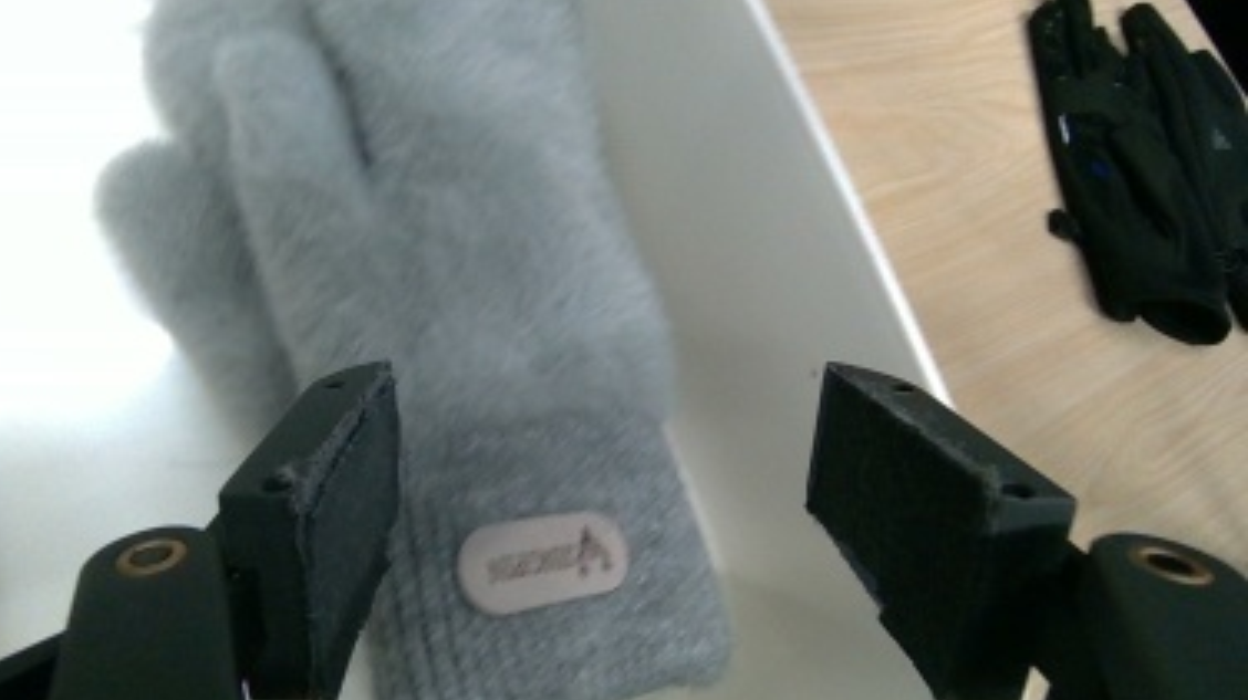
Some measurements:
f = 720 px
Query: If a box is put right beside the small pale label at (536, 562) on its right-hand side in the picture, is it horizontally closer to the glove at (1133, 220) than the small pale label at (536, 562) is?
a) no
b) yes
Result: b
Query: After rotating the frame by 180°, which direction from the glove at (1133, 220), left or right, would you look to find the small pale label at (536, 562)?
a) right
b) left
Result: a
Query: If a torch held at the camera lights two identical objects, which ends up lit more weakly, the glove at (1133, 220) or the small pale label at (536, 562)?
a) the small pale label
b) the glove
Result: b
